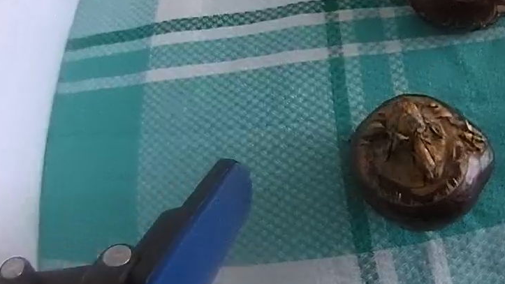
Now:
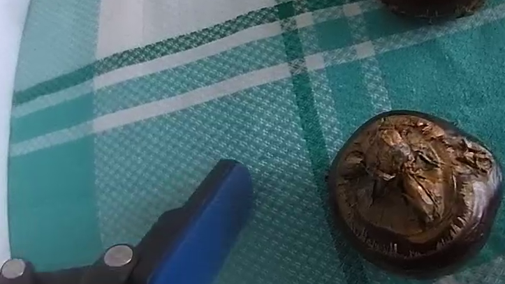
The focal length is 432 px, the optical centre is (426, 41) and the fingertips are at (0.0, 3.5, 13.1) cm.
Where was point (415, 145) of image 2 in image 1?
[427, 118]
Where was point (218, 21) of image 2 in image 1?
[270, 6]
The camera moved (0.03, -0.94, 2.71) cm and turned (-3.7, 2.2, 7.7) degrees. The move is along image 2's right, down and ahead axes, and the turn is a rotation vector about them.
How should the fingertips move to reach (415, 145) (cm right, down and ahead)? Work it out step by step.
Match in image 1: (427, 118)
Lens distortion: small
Without the rotation = (427, 118) rotated by (3.7, -2.2, -7.7) degrees = (419, 90)
Disparity in y = 90 - 145 = -55 px
Pixels from centre = 90 - 41 = 49 px
Depth = (focal length × move down - pixels from centre × move ahead) / disparity = (432 × (-0.94) - 49 × 2.71) / (-55) = (-406.08 - 132.79) / (-55) = -538.87 / (-55) = 9.8 cm
Right of the camera = (x - centre x) × depth / focal length = (415 - 426) × 9.8 / 432 = -0.2 cm
Down from the camera = (y - centre y) × depth / focal length = (145 - 41) × 9.8 / 432 = 2.4 cm
From the fingertips = (right, down, depth) - fingertips = (-0.2, 2.4, 9.8) - (0.0, 3.5, 13.1) = (-0.2, -1.1, -3.3) cm
Would closing now pinch that exact spot? no
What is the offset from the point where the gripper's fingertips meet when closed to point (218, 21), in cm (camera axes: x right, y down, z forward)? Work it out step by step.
Match in image 1: (270, 6)
Lens distortion: too large to triangulate
Depth ≈ 13.9 cm
Right of the camera ≈ -7.3 cm
Down from the camera ≈ -0.7 cm
From the fingertips = (right, down, depth) - fingertips = (-7.3, -0.7, 13.9) - (0.0, 3.5, 13.1) = (-7.3, -4.2, 0.8) cm
Would closing now pinch that exact spot? no
